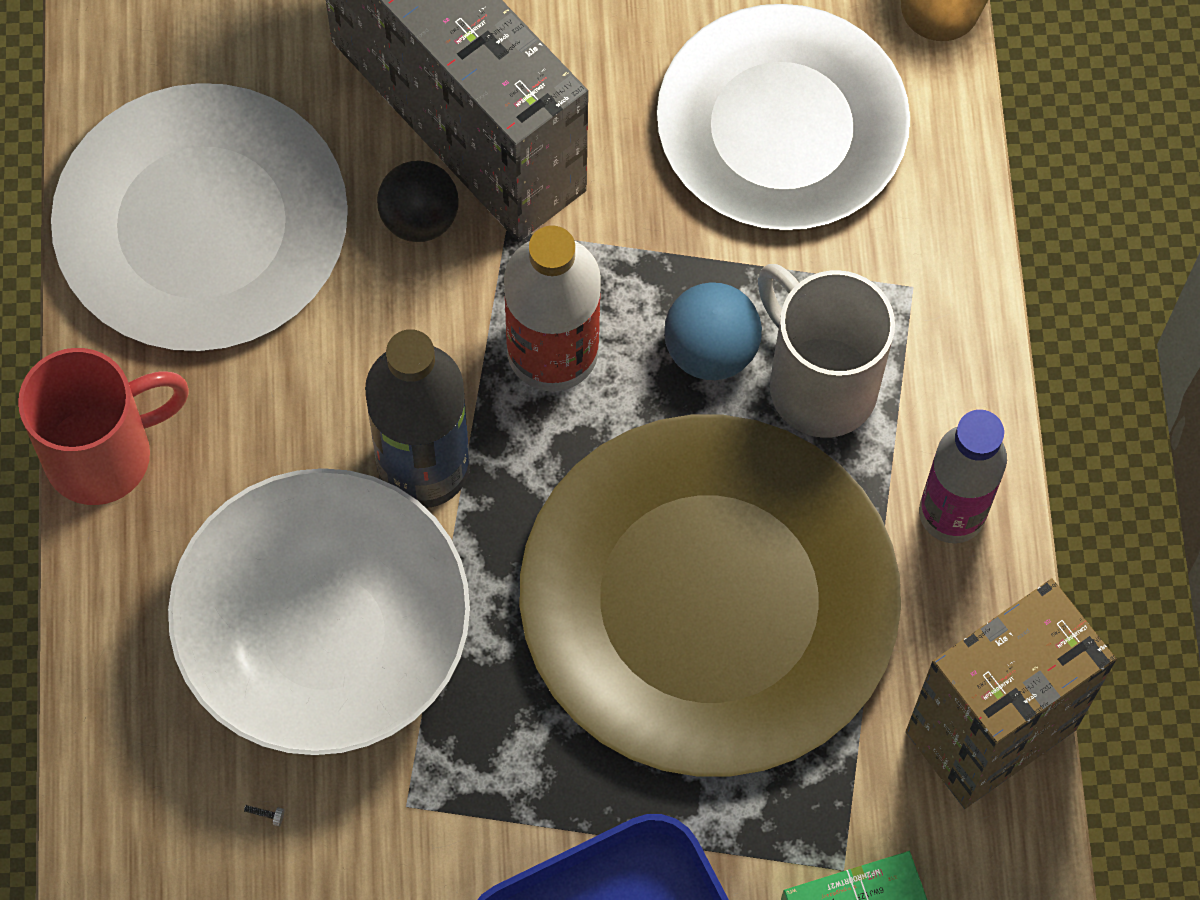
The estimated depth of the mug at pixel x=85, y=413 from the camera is 6.9 feet.
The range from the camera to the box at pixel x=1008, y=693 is 6.1 feet.
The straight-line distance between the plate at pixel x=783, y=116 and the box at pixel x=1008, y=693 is 1.7 feet.
